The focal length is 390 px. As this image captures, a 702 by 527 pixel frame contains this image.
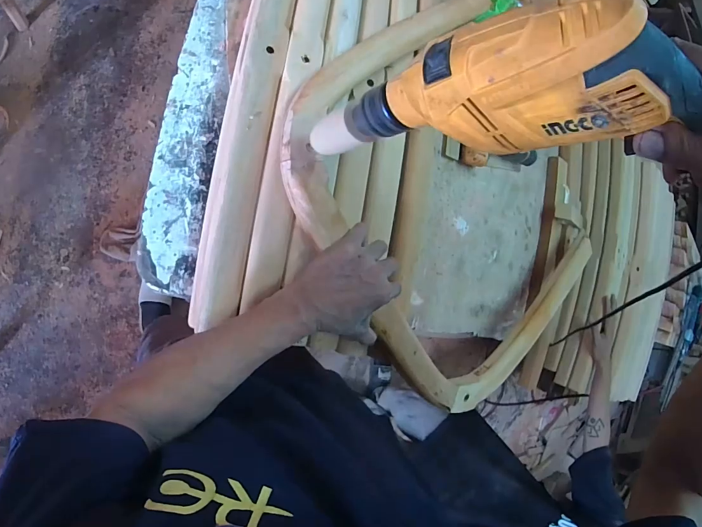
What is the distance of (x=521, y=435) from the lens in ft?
7.291

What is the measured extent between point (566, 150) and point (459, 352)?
51.17 inches

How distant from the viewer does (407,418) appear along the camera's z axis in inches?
47.31

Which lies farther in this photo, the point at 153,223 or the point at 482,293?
the point at 482,293

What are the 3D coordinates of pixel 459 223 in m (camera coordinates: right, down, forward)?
(0.201, -0.073, 0.696)

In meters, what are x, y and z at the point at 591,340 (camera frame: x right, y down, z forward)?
(0.594, 0.166, 0.804)

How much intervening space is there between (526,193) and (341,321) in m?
0.575

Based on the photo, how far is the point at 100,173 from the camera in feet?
3.317

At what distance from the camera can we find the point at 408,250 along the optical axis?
536 mm

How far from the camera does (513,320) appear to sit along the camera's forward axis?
0.813m

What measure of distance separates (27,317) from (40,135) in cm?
60.3

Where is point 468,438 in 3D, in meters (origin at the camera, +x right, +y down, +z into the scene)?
(0.348, 0.471, 0.984)

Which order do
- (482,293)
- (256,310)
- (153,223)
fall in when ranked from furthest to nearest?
1. (482,293)
2. (153,223)
3. (256,310)

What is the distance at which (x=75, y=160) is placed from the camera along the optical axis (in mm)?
961

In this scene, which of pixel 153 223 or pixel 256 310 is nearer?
pixel 256 310

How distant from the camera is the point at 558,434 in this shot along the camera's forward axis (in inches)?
91.18

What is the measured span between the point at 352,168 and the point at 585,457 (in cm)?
89.4

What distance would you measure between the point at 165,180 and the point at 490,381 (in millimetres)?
580

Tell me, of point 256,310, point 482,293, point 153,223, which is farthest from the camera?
point 482,293

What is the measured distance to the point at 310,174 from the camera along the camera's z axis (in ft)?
1.354

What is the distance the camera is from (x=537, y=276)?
81.1cm

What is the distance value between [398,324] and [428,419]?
0.784m
